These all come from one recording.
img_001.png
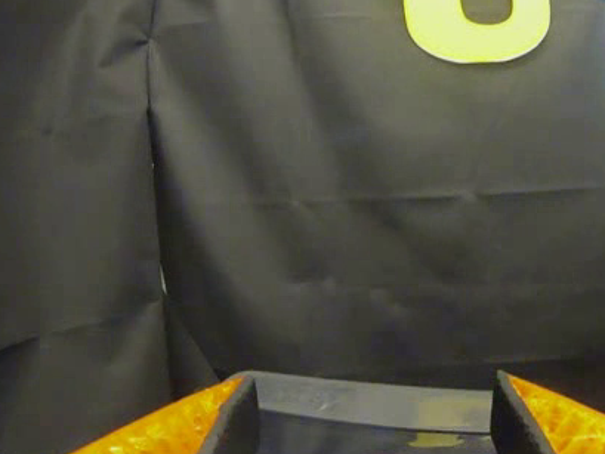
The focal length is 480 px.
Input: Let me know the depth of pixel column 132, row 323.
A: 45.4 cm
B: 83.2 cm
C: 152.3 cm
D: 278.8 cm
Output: B: 83.2 cm
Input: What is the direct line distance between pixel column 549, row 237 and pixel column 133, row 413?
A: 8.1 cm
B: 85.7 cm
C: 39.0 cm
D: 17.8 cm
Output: B: 85.7 cm
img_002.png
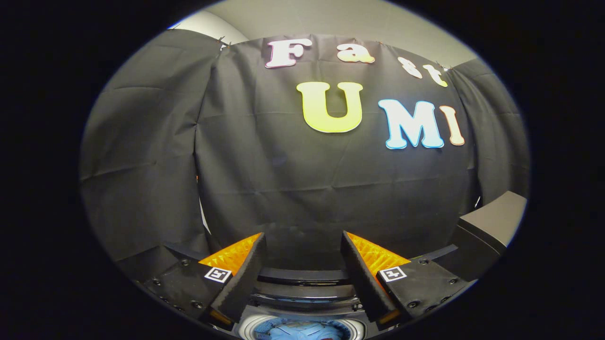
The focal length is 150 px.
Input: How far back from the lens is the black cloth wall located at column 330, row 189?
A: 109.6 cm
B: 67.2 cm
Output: B: 67.2 cm
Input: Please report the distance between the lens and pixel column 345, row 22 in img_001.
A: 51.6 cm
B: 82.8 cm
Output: B: 82.8 cm
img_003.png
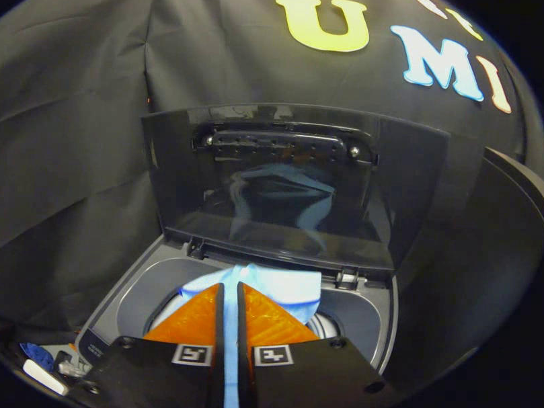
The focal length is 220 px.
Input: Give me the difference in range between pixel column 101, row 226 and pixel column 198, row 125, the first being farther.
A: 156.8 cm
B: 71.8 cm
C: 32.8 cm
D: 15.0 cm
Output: C: 32.8 cm
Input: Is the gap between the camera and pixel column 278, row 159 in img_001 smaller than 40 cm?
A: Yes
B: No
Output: B: No
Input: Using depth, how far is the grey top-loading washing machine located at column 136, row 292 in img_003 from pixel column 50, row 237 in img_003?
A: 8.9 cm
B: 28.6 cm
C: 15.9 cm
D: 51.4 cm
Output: D: 51.4 cm
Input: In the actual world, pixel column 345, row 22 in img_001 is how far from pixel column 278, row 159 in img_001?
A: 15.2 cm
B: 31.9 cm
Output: B: 31.9 cm
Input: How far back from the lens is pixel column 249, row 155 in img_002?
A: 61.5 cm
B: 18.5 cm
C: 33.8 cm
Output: A: 61.5 cm
